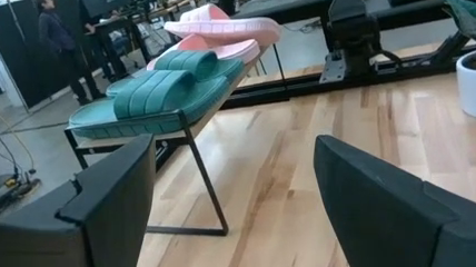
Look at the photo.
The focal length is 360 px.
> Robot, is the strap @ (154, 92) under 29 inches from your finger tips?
yes
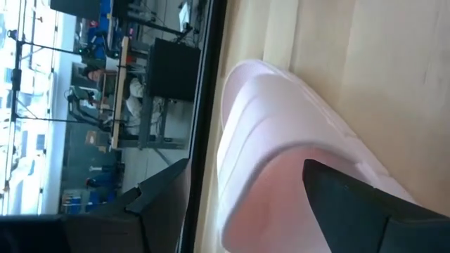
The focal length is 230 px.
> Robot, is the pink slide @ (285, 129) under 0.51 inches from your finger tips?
no
